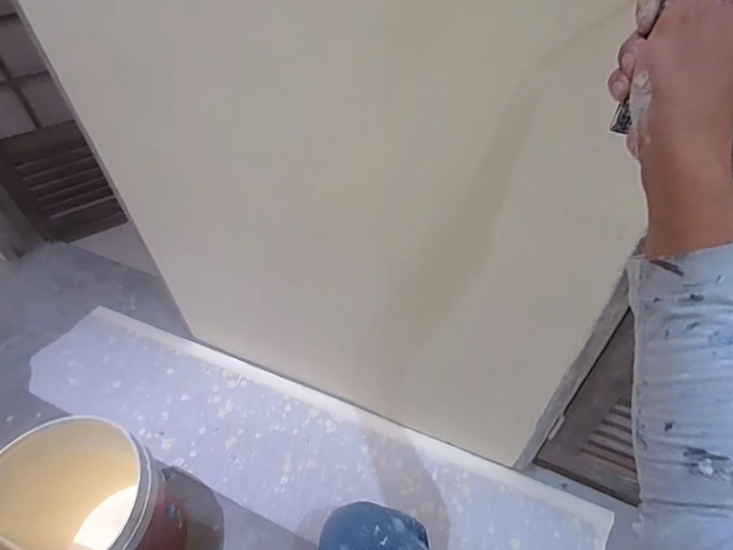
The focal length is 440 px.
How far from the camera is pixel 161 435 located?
3.473 feet

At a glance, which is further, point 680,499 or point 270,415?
point 270,415

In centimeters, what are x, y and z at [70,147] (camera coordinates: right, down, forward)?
(-101.9, -43.1, 148.7)

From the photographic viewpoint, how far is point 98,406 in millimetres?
1101

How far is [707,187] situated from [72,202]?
1837mm

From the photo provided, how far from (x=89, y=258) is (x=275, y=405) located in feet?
3.221

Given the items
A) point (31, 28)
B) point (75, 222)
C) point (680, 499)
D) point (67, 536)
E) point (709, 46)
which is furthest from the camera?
point (75, 222)

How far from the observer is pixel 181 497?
3.126 feet

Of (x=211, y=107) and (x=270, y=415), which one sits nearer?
(x=211, y=107)

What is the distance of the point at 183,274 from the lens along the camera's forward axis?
1.059 meters

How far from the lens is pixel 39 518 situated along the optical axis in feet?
2.588

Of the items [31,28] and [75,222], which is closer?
[31,28]

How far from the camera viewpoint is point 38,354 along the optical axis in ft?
4.127

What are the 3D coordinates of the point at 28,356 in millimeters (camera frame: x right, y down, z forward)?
(-1031, 251, 1260)

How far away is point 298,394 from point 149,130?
0.709 meters

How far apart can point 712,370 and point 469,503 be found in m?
0.786

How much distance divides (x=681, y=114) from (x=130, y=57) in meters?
0.876

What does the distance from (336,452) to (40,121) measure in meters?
1.376

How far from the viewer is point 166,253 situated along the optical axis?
1039 millimetres

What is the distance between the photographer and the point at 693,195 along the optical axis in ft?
0.912

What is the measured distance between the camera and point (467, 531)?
0.889 meters

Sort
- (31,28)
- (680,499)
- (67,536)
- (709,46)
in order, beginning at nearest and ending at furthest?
1. (709,46)
2. (680,499)
3. (31,28)
4. (67,536)

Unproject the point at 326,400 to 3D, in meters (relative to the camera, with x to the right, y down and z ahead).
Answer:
(-0.110, 0.335, 1.121)
